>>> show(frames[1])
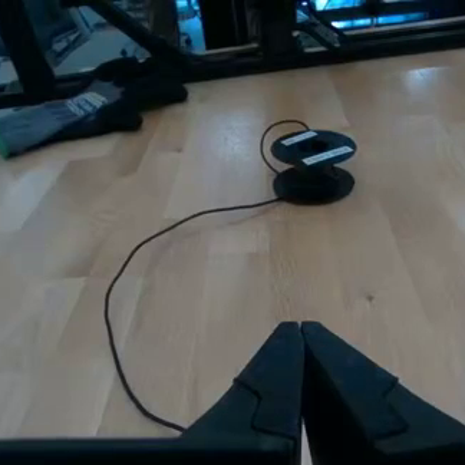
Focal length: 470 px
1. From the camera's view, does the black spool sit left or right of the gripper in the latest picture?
right
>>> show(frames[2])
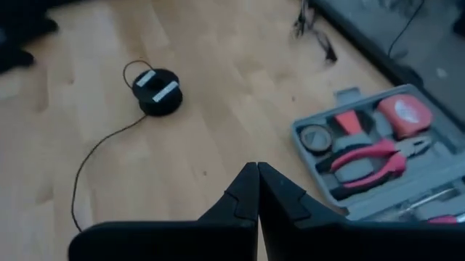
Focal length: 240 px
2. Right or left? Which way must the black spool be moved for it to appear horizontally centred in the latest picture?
right
